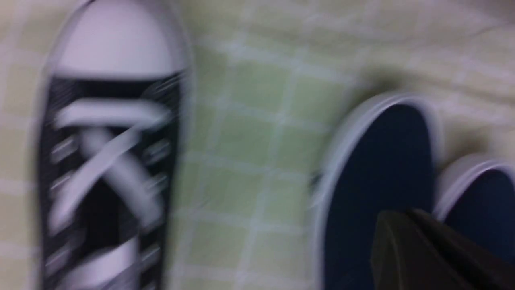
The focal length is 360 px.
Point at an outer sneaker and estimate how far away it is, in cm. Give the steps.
Location: (376, 178)
Endpoints: (316, 183), (432, 202)
Size in pixels = √((432 - 316)² + (202 - 183)²) = 118 px
Physical size ≈ 9.3 cm
Depth = focal length · physical size / size in pixels = 360 · 9.3 / 118 = 28.4 cm
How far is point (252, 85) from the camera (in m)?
0.28
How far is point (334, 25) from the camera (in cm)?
29.4
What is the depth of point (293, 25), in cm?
28.7
